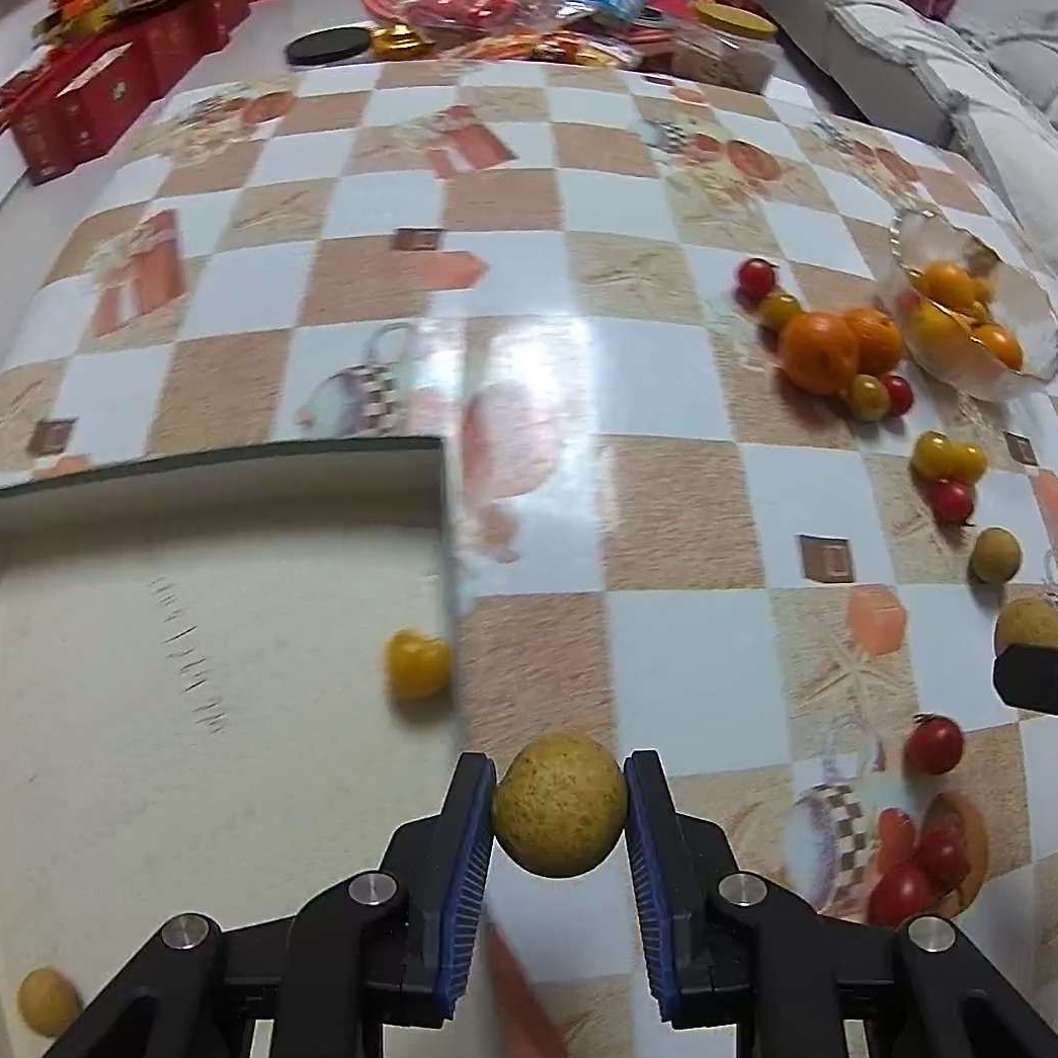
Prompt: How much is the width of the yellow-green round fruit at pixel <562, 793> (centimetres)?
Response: 2.3 cm

